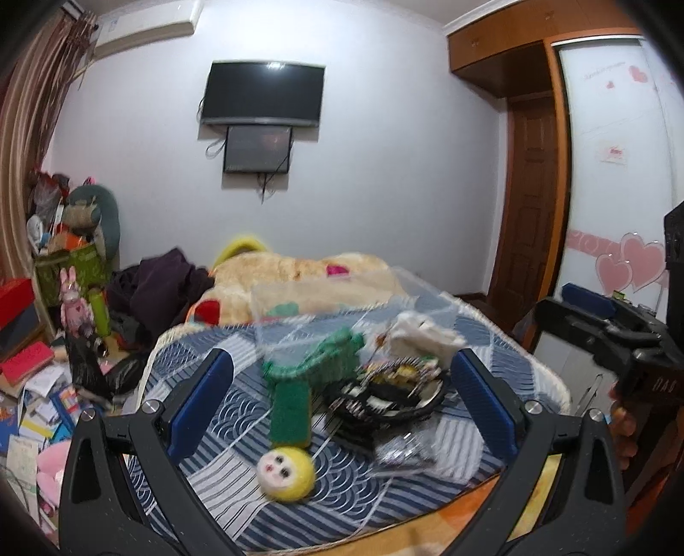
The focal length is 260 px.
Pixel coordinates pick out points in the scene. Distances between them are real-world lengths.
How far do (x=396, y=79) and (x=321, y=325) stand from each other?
6.362 feet

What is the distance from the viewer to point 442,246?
6.821 ft

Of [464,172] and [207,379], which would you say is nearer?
[207,379]

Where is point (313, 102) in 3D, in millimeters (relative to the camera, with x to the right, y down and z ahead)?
(-183, -1082, 1362)

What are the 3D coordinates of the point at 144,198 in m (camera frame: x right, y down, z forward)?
(-1.248, -0.496, 1.257)

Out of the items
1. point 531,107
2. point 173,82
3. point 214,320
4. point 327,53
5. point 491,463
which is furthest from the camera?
point 531,107

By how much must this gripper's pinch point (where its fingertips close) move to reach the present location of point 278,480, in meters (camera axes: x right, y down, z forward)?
(-0.047, 0.118, 0.019)

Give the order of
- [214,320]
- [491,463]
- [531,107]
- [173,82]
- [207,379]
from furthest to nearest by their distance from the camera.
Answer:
[531,107] > [173,82] > [214,320] > [491,463] > [207,379]

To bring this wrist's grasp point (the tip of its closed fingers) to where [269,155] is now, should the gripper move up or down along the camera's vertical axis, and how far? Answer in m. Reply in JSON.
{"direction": "up", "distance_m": 0.748}

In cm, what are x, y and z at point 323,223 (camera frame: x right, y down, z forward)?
(-12.7, -34.9, 170.9)

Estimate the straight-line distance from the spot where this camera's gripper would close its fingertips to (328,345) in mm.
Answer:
124

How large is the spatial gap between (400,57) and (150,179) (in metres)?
1.976

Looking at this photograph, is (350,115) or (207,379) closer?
(207,379)

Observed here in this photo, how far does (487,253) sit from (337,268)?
1.985m

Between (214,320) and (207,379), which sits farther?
(214,320)

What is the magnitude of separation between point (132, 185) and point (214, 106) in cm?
71.5

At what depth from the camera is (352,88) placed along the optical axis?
1458mm

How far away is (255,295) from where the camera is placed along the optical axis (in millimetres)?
356

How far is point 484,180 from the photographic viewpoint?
6.652 feet

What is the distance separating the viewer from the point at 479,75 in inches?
59.03

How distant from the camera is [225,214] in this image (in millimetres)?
1485

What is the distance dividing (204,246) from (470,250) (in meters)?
2.157

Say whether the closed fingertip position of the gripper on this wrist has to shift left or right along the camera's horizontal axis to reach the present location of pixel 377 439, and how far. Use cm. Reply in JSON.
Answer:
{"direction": "right", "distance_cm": 3.2}

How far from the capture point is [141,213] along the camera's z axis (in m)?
1.277

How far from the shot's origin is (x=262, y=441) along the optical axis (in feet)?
0.708

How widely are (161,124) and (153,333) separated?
1386 millimetres

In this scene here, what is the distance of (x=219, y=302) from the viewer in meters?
0.692
